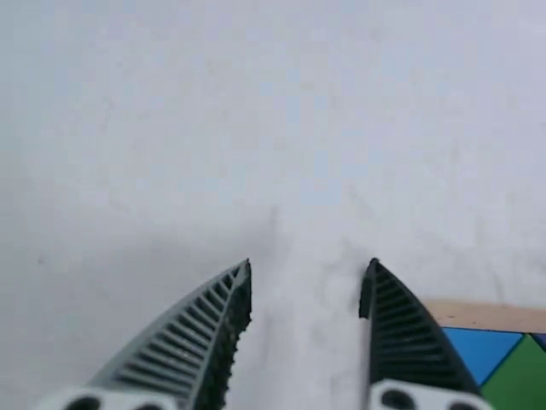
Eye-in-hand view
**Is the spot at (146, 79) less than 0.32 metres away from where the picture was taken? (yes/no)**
yes

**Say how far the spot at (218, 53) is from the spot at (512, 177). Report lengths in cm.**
roughly 14.7 centimetres

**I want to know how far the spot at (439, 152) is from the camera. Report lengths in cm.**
roughly 17.8 centimetres

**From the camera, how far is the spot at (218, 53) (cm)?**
roughly 17.6 centimetres

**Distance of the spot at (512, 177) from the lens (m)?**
roughly 0.180 metres

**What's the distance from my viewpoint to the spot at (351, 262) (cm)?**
roughly 16.2 centimetres

